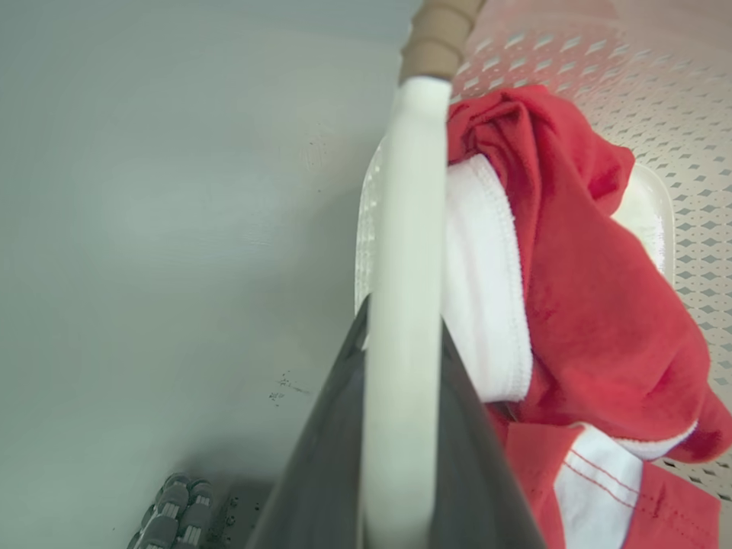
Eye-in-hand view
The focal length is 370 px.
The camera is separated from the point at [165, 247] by 12.1 in.
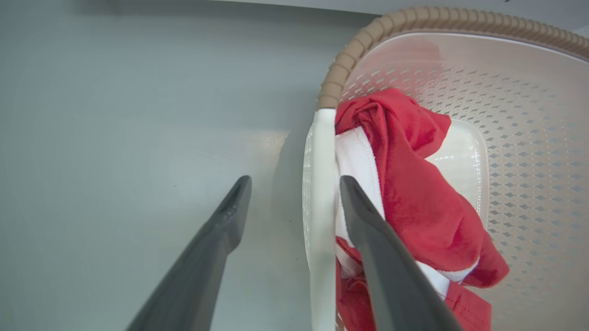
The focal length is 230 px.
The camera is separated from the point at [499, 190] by 9.8 in.
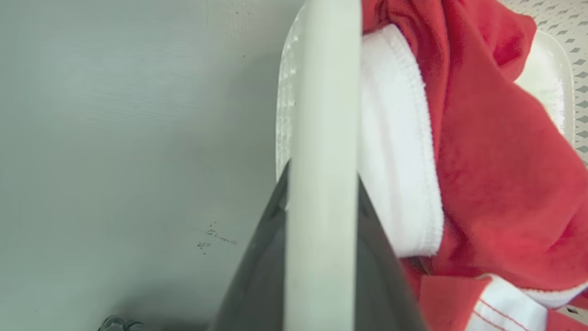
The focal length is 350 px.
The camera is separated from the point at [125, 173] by 13.6 in.
